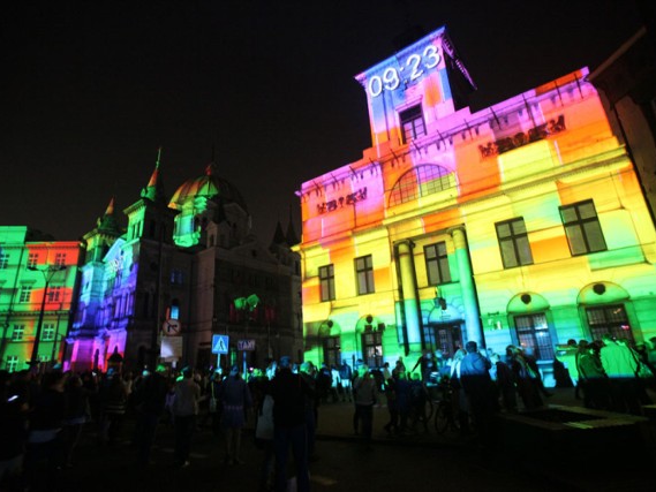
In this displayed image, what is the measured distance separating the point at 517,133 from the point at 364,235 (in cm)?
1025

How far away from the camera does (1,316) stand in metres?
51.1

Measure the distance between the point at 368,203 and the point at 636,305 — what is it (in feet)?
47.1

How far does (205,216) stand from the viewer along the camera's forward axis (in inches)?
2257

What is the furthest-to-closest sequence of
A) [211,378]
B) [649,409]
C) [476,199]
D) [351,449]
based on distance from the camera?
[476,199]
[211,378]
[351,449]
[649,409]

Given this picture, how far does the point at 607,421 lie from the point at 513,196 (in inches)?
572

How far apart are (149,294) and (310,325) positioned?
27.6 meters

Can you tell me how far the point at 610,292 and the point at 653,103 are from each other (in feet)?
27.3

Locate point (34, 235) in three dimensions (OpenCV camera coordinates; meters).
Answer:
(-50.31, -1.76, 60.37)

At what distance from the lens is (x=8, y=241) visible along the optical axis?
184 feet

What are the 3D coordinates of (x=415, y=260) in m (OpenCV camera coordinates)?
(5.25, 0.91, 21.65)

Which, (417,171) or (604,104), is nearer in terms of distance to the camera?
(604,104)

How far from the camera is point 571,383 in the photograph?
618 inches

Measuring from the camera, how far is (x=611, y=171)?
54.4 feet

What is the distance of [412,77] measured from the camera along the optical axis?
24.5m

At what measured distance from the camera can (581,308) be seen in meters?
16.2

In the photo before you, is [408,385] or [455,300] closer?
[408,385]

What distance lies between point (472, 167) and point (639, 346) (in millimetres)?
11217

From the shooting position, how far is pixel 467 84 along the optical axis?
29010 millimetres

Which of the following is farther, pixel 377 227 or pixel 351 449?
pixel 377 227

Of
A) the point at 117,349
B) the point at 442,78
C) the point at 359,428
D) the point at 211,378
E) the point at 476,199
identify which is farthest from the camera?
the point at 117,349

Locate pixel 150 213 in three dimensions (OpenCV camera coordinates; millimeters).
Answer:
(-23456, -4250, 46859)

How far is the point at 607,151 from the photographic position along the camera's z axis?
16.6m
